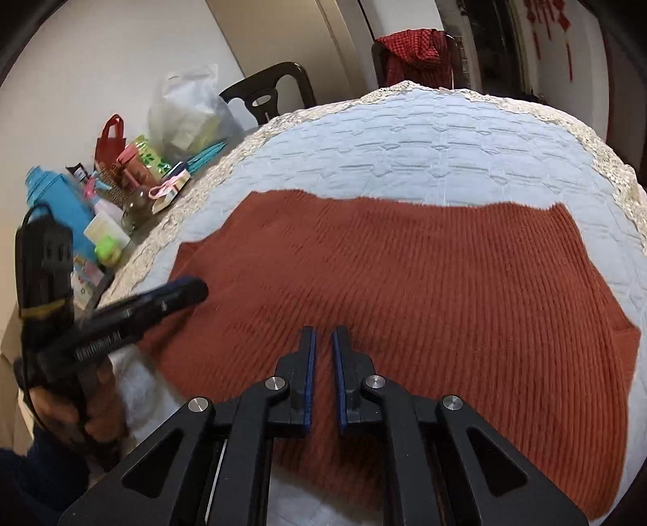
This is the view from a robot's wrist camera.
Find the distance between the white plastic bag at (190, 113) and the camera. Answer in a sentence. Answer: I'd estimate 64 cm.
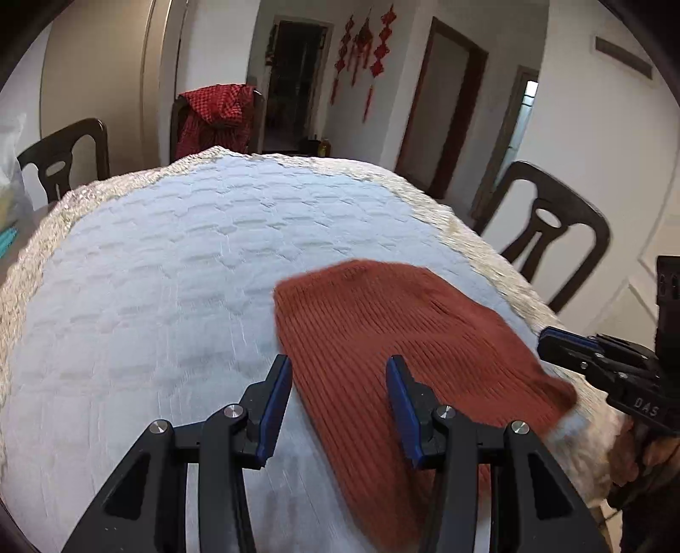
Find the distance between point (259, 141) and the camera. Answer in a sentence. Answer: I'd estimate 90 cm.
